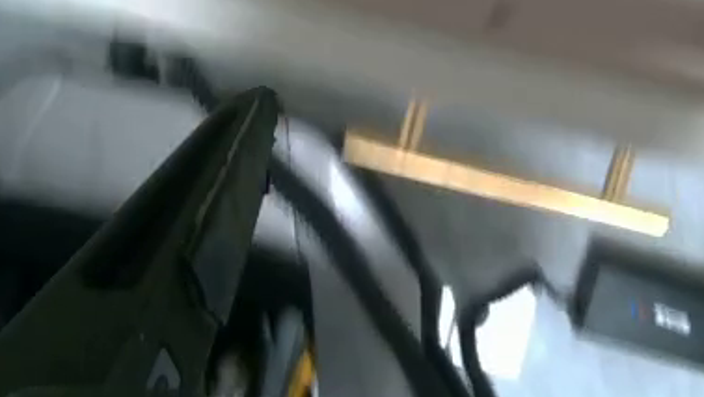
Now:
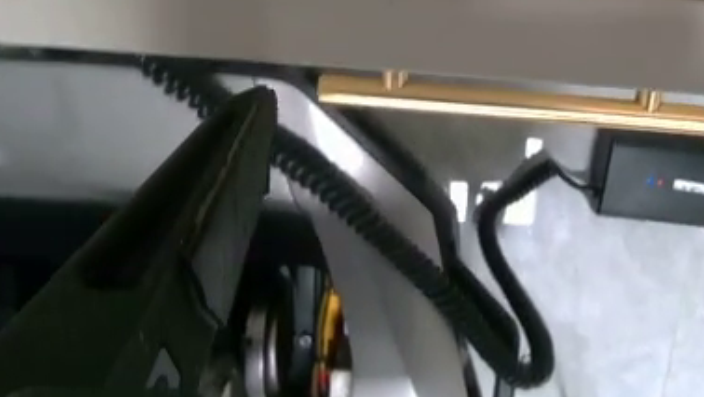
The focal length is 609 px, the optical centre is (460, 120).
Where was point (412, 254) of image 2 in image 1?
[394, 315]
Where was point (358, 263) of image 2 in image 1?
[341, 322]
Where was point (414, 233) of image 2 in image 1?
[399, 296]
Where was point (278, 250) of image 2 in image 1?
[269, 290]
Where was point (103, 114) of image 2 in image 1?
[147, 142]
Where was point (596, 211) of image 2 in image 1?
[577, 329]
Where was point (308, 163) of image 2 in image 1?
[317, 214]
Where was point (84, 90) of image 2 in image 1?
[138, 118]
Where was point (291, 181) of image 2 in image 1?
[298, 229]
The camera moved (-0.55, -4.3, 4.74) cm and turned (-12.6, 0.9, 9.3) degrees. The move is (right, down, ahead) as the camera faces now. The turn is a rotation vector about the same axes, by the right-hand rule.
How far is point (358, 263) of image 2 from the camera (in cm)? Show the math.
In image 1: (341, 322)
Lens distortion: small
Corrected for the turn = (341, 322) rotated by (12.6, -0.9, -9.3) degrees = (359, 198)
Parallax in y = 198 - 263 = -65 px
Pixels from centre = 198 - 120 = 78 px
Depth = (focal length * move down - pixels from centre * move ahead) / parallax = (609 * (-4.3) - 78 * 4.74) / (-65) = (-2618.7 - 369.72) / (-65) = -2988.42 / (-65) = 46.0 cm
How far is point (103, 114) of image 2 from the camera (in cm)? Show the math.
In image 1: (147, 142)
Lens distortion: small
Corrected for the turn = (147, 142) rotated by (12.6, -0.9, -9.3) degrees = (129, 59)
Parallax in y = 59 - 114 = -55 px
Pixels from centre = 59 - 120 = -61 px
Depth = (focal length * move down - pixels from centre * move ahead) / parallax = (609 * (-4.3) - (-61) * 4.74) / (-55) = (-2618.7 - (-289.14)) / (-55) = -2329.56 / (-55) = 42.4 cm
